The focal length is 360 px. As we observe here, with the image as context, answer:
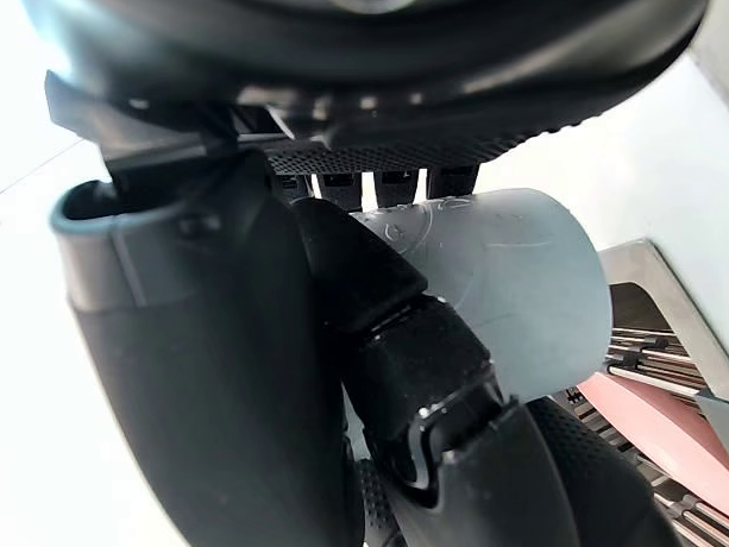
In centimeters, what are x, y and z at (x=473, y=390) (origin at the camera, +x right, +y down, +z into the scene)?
(2.0, 2.1, 6.5)

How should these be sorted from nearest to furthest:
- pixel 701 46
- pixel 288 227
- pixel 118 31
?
pixel 118 31
pixel 288 227
pixel 701 46

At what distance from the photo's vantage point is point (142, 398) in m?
0.051

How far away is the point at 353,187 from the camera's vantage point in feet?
0.393

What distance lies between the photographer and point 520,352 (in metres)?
0.084

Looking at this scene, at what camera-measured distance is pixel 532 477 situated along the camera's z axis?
66mm

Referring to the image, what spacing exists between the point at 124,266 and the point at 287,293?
0.023 m

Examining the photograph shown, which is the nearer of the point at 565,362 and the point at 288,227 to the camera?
the point at 288,227

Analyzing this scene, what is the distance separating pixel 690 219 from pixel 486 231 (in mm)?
137

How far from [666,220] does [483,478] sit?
0.177 metres

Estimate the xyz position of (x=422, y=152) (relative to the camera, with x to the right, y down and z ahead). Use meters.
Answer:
(0.012, -0.024, 0.073)

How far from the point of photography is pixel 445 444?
0.063 meters

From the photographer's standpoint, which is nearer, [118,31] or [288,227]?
[118,31]

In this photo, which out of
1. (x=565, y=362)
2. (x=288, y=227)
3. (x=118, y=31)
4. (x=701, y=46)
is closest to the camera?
(x=118, y=31)

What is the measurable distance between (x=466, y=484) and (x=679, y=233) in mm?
179

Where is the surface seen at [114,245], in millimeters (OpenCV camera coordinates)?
(-31, -3, 45)

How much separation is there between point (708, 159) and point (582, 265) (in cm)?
10.2

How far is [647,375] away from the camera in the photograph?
30.0 cm

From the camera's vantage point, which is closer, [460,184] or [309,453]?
[309,453]

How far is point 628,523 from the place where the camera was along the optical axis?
0.079 meters

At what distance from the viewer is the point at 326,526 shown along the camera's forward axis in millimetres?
68

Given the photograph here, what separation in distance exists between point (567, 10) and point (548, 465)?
0.234 ft

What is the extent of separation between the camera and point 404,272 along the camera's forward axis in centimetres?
6.6
